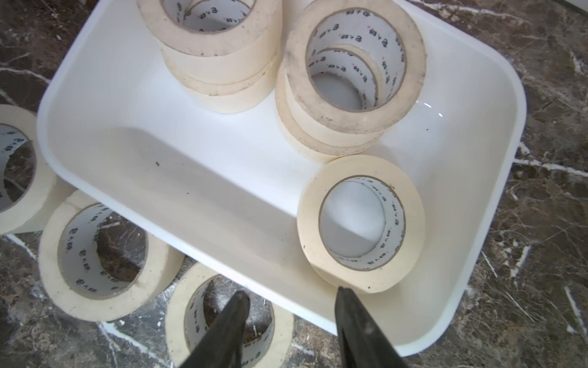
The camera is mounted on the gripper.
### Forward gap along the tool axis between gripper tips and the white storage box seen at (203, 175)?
0.142 m

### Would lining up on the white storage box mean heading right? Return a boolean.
false

